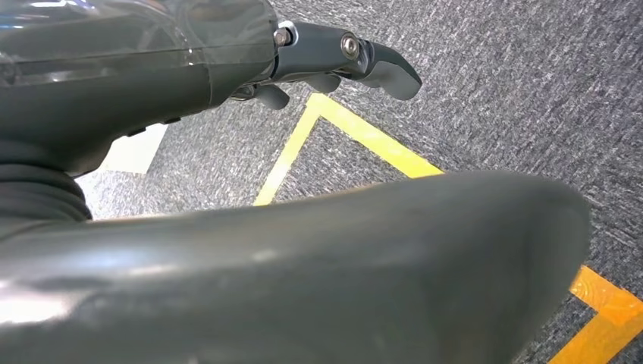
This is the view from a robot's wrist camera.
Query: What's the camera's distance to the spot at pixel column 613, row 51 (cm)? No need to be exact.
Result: 44 cm
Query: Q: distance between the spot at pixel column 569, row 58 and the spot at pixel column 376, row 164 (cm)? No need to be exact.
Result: 33 cm
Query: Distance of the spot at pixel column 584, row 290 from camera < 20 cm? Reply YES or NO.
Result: NO
